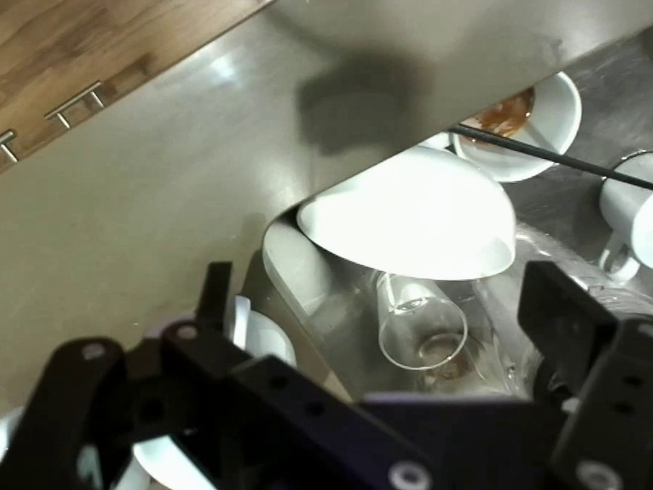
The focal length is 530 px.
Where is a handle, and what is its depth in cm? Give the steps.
Location: (614, 248)
Edge pixels: (604, 247), (635, 275)
Apparent size = sqrt((635 - 604)**2 + (275 - 247)**2) = 42 px
Physical size ~ 3.8 cm
Distance = focal length * physical size / apparent size = 530 * 3.8 / 42 = 48.0 cm
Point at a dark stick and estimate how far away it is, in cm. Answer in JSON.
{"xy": [601, 170], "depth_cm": 38.8}
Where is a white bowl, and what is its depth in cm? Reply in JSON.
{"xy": [414, 199], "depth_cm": 32.9}
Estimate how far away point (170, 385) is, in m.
0.113
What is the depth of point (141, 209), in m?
0.291
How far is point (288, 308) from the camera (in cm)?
31.8
